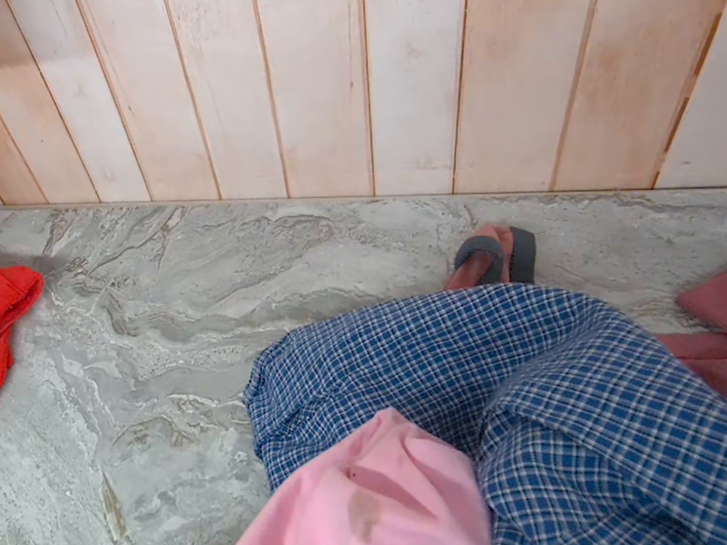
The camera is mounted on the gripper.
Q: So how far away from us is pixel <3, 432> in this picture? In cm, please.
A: About 42.3 centimeters.
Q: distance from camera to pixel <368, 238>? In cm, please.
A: About 51.4 centimeters.
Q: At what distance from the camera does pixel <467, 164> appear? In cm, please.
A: About 54.1 centimeters.
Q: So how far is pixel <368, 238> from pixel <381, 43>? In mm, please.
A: About 140 millimeters.
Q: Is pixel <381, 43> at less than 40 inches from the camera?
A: Yes.
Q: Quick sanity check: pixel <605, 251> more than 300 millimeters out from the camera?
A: Yes.
